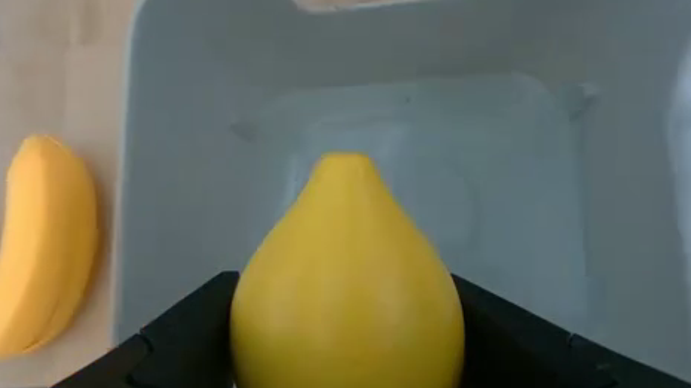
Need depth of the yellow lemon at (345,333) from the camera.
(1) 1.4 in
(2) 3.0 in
(2) 3.0 in
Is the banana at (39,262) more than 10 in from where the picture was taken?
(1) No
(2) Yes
(1) No
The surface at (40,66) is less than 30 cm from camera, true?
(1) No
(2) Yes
(2) Yes
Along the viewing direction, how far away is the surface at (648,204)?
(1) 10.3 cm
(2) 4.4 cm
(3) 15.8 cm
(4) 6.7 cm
(3) 15.8 cm
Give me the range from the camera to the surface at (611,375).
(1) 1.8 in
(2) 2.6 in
(2) 2.6 in
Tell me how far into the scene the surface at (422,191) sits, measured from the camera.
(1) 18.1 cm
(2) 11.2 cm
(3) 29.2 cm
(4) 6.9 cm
(1) 18.1 cm
